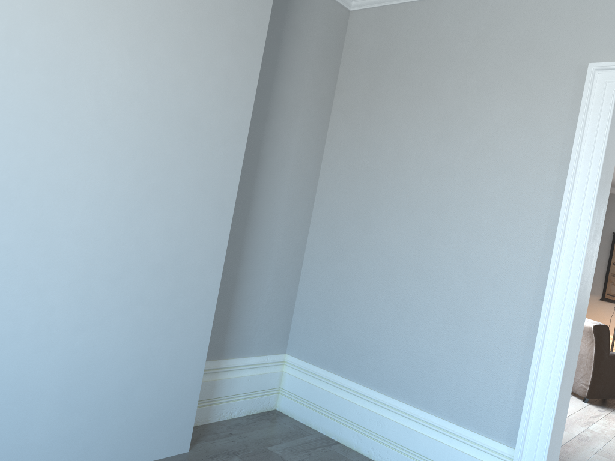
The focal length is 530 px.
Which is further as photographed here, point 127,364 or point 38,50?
point 127,364

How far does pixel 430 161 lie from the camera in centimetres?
299

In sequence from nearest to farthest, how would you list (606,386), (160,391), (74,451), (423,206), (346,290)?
(74,451), (160,391), (423,206), (346,290), (606,386)

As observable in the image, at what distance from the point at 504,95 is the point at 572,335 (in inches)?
48.8

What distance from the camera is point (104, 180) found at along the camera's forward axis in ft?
6.94

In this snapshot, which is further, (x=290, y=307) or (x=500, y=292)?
(x=290, y=307)

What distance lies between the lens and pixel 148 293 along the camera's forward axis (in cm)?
234

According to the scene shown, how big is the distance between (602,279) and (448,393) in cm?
730

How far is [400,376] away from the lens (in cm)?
296

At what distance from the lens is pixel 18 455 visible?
2017 millimetres

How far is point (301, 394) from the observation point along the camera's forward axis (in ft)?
11.0

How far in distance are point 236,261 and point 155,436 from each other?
1.02 metres

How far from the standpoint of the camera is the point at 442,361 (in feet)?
9.23

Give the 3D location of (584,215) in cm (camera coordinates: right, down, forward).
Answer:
(127, -5, 244)

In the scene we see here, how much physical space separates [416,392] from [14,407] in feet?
6.30

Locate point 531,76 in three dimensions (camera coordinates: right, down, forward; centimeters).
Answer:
(113, -76, 268)

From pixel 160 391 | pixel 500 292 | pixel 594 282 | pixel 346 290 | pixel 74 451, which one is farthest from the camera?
pixel 594 282

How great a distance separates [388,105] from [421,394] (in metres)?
1.68

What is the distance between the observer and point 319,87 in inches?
133

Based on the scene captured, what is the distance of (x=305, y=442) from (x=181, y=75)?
6.85 feet

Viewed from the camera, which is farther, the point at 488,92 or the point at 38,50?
the point at 488,92

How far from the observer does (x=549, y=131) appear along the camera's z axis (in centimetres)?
259

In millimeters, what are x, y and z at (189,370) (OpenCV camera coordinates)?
(-571, 692, 2575)
